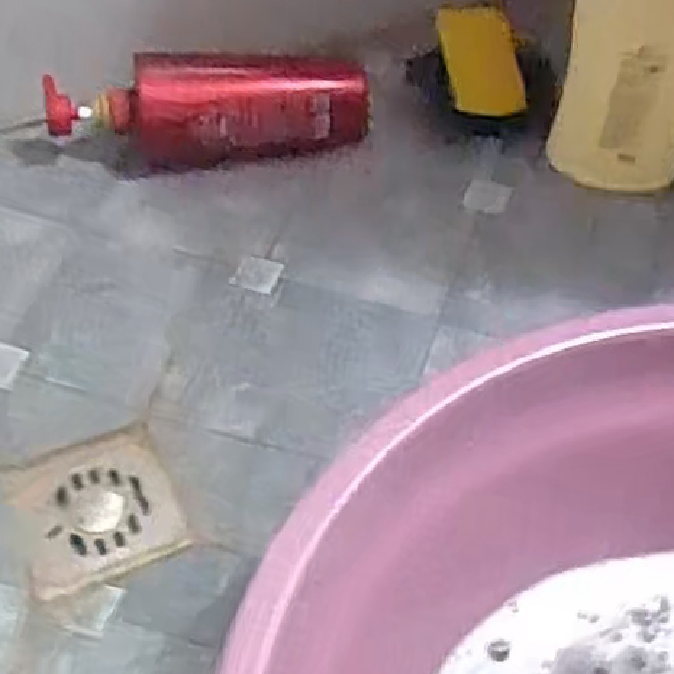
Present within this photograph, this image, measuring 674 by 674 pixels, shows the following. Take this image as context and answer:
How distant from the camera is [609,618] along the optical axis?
571 millimetres

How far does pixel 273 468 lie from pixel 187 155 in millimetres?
305

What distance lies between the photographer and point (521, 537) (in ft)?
1.872

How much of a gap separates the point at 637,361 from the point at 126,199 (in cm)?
45.7

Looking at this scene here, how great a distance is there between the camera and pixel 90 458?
2.239 feet

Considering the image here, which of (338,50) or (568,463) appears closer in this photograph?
(568,463)

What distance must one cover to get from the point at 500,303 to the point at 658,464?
0.222m

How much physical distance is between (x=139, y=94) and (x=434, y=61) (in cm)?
27.0

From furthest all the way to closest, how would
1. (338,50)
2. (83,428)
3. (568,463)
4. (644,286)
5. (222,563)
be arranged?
(338,50) → (644,286) → (83,428) → (222,563) → (568,463)

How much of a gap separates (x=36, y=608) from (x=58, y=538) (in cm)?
5.1

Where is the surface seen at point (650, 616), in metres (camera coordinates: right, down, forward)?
(0.177, 0.158, 0.572)

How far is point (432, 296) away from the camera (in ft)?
2.516

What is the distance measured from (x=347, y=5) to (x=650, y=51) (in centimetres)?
32.1

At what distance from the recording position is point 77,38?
0.906m

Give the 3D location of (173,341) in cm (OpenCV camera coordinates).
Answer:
(-11.8, 0.3, 73.5)

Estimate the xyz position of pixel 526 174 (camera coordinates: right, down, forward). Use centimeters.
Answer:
(16.0, -13.7, 85.7)

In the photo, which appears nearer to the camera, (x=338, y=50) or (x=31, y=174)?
(x=31, y=174)

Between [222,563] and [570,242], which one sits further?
[570,242]

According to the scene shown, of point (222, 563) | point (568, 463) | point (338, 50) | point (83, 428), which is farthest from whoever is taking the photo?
point (338, 50)

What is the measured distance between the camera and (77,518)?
0.657m

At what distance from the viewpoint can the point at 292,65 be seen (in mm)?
847

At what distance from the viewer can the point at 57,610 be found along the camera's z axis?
1.997ft

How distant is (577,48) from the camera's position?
75.5cm
